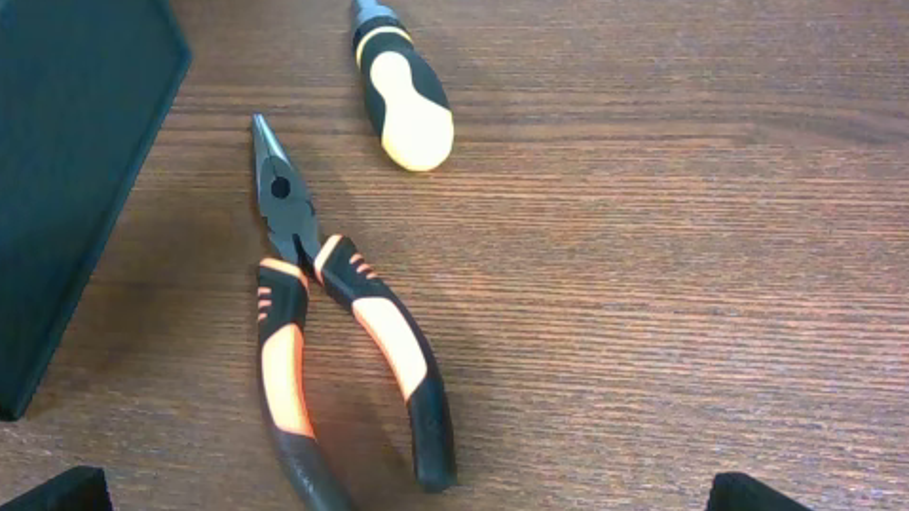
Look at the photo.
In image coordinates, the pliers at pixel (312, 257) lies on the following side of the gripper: left.
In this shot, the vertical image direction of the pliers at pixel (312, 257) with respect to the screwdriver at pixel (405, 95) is down.
